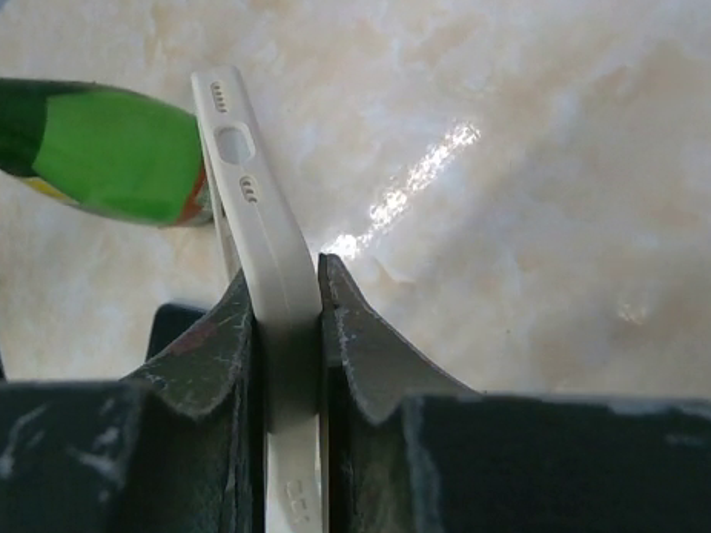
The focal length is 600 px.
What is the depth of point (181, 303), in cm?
36.6
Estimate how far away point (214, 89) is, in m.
0.14
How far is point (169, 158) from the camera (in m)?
0.30
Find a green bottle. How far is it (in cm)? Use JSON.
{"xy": [111, 151], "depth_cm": 28.4}
